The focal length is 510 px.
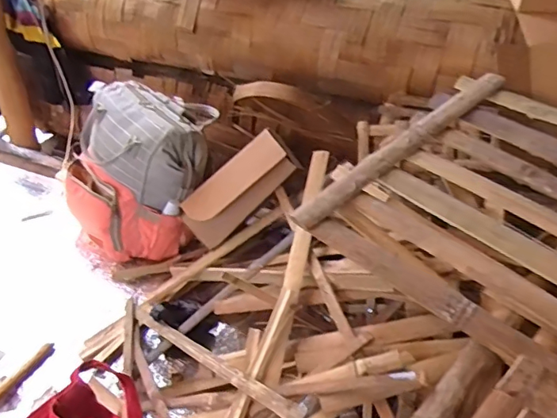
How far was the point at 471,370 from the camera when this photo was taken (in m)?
0.71

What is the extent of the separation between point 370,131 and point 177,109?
1.418ft

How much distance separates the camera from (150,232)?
1147 millimetres

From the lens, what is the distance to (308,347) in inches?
33.11

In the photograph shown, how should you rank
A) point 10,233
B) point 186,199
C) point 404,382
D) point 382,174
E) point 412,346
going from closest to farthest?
1. point 404,382
2. point 412,346
3. point 382,174
4. point 186,199
5. point 10,233

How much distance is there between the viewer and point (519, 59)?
3.467 feet

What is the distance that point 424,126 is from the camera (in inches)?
37.73

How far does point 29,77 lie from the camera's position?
1.48 m

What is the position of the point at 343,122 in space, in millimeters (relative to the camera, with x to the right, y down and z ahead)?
(141, -191, 1194)

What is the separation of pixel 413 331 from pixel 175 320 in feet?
1.39

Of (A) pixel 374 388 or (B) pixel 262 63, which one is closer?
(A) pixel 374 388

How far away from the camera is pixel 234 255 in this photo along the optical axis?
1.13 metres

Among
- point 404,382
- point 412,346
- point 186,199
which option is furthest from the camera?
point 186,199

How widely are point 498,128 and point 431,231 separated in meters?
0.27

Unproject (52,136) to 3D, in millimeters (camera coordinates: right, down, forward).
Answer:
(-750, -236, 1649)

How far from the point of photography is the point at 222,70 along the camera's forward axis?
1335mm

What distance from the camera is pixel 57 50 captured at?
1.39m

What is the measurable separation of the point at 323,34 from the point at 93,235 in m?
0.71

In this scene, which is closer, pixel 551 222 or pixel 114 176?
pixel 551 222

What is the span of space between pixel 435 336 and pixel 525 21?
0.72m

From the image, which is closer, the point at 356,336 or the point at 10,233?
the point at 356,336

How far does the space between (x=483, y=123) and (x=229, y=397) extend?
2.181ft

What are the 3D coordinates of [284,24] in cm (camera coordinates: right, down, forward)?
(0.9, -42.8, 124.6)
